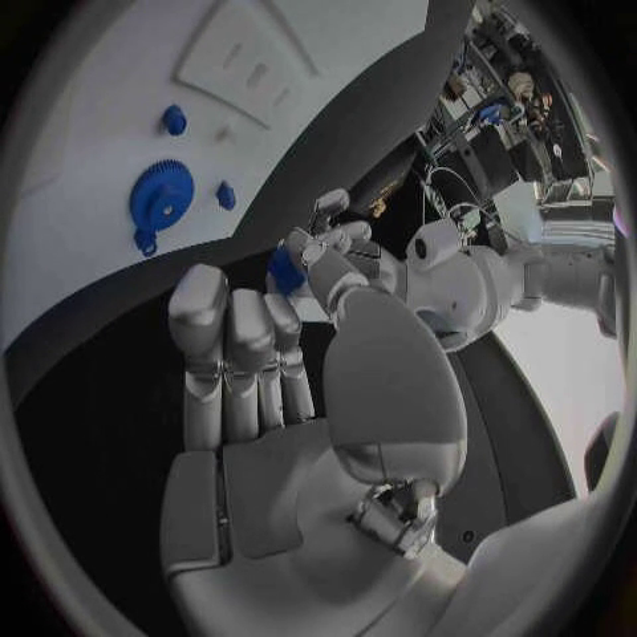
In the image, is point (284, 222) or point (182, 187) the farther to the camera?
point (284, 222)

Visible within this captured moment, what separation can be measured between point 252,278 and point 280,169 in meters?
0.665

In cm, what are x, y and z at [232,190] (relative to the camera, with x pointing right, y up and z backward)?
(-9.0, 11.5, -17.1)

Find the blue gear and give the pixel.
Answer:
(159,198)

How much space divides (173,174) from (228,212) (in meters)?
0.127

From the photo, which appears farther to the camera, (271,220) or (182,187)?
(271,220)

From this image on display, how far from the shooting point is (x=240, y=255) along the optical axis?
0.393 meters

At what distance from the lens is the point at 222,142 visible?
0.122 meters

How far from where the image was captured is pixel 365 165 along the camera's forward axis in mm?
438

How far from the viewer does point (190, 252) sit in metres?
0.229

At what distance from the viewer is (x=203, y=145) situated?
0.110 m

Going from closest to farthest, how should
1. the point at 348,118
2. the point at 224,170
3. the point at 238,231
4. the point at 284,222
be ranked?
1. the point at 224,170
2. the point at 348,118
3. the point at 238,231
4. the point at 284,222

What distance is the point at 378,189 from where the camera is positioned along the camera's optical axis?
48.22 inches

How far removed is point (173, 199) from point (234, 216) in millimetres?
137

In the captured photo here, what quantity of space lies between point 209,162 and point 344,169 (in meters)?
0.351

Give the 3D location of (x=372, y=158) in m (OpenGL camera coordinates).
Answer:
(0.169, 0.365, -0.419)

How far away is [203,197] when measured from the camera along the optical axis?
161 millimetres

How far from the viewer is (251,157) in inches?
6.52
